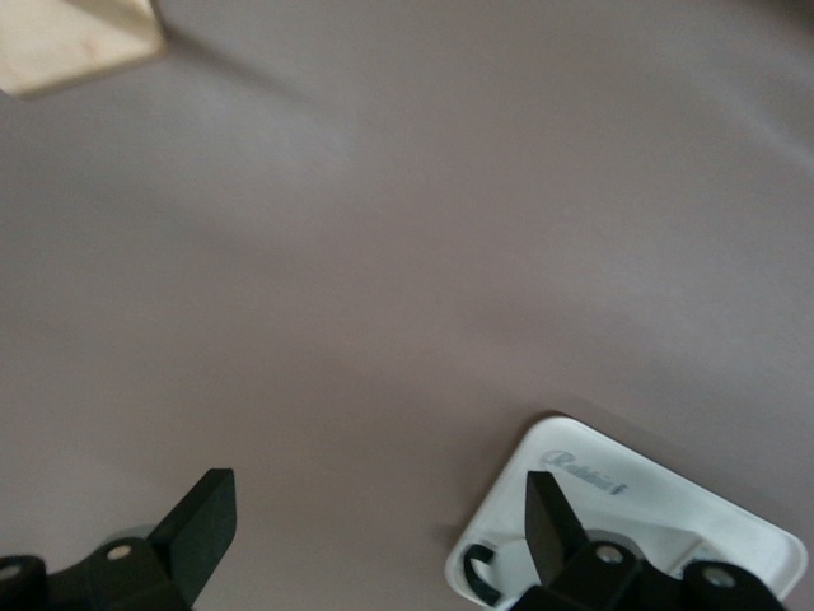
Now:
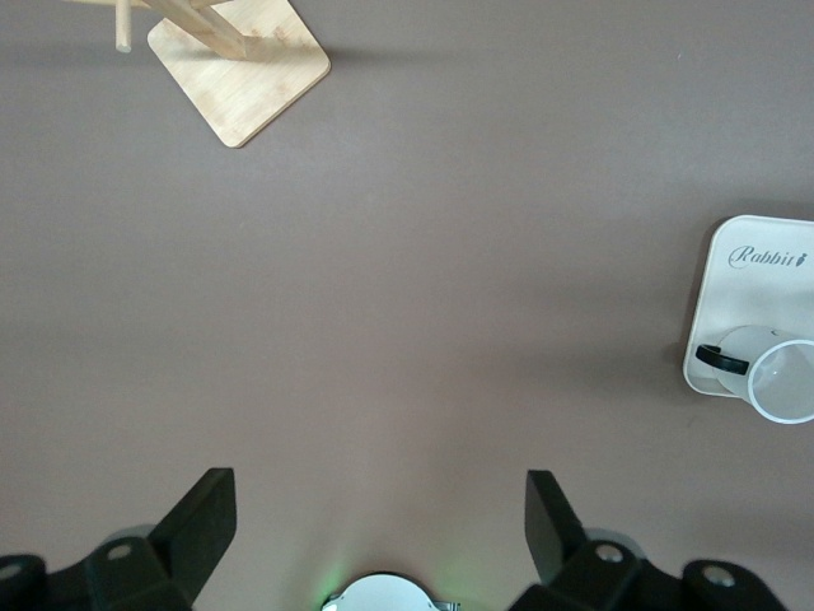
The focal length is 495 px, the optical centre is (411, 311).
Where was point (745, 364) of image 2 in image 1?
[497, 597]
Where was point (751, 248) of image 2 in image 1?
[569, 456]
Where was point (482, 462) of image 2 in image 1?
hidden
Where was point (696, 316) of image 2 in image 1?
[485, 505]
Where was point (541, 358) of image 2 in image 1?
[297, 484]
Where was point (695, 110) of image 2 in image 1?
[564, 279]
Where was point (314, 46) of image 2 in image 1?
[148, 16]
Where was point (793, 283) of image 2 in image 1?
[601, 511]
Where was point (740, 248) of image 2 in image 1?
[558, 452]
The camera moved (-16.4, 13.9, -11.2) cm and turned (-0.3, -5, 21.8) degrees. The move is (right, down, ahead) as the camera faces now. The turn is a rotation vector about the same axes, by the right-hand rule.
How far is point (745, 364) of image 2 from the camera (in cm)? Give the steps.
In image 1: (497, 597)
Lens distortion: small
With the camera's turn undone = (497, 597) rotated by (0.3, 5, -21.8) degrees = (644, 540)
Disparity in y = 540 − 364 = 176 px
Pixels from centre = 540 − 311 = 229 px
Depth = (focal length × move down − pixels from centre × move ahead) / disparity = (495 × 13.9 − 229 × (-11.2)) / 176 = (6880.5 − (-2564.8)) / 176 = 9445.3 / 176 = 53.7 cm
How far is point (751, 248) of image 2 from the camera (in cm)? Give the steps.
In image 1: (569, 456)
Lens distortion: small
With the camera's turn undone = (569, 456) rotated by (0.3, 5, -21.8) degrees = (661, 379)
Disparity in y = 379 − 248 = 131 px
Pixels from centre = 379 − 311 = 68 px
Depth = (focal length × move down − pixels from centre × move ahead) / disparity = (495 × 13.9 − 68 × (-11.2)) / 131 = (6880.5 − (-761.6)) / 131 = 7642.1 / 131 = 58.3 cm
